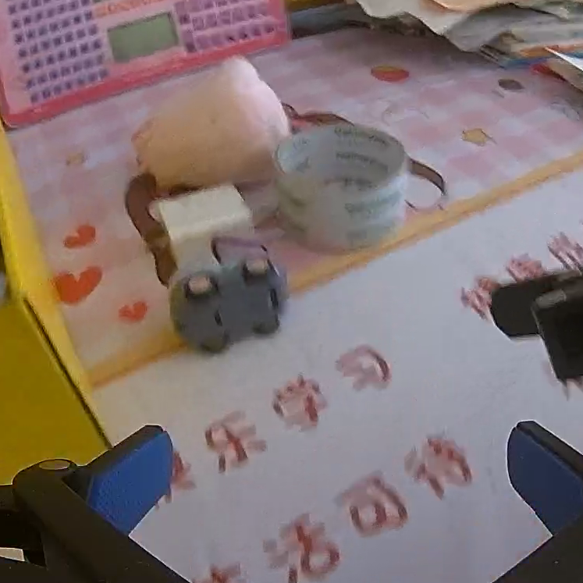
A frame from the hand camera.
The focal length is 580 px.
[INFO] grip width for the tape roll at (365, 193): 8 centimeters
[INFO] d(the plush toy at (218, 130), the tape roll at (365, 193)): 11 centimeters
